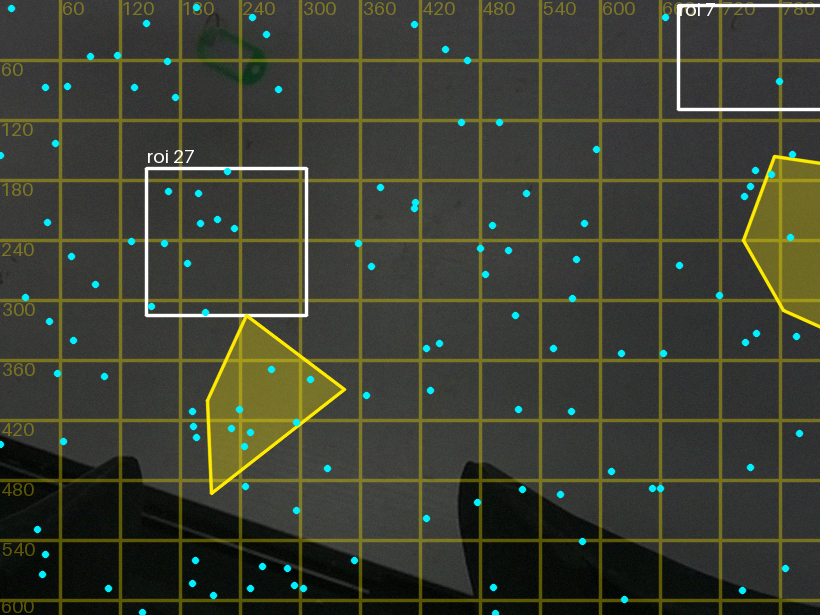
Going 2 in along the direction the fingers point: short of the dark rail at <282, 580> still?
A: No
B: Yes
B
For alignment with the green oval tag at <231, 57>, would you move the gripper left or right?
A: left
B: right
A
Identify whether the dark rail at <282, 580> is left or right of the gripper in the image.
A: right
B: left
B
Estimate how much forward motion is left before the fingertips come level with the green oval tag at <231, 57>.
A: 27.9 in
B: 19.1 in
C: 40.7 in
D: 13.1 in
D
